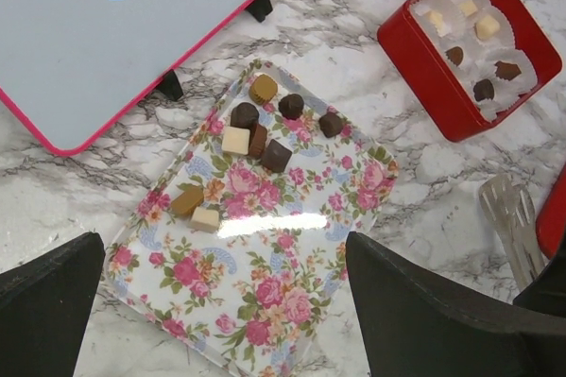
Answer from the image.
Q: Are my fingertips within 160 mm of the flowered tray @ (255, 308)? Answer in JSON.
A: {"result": false}
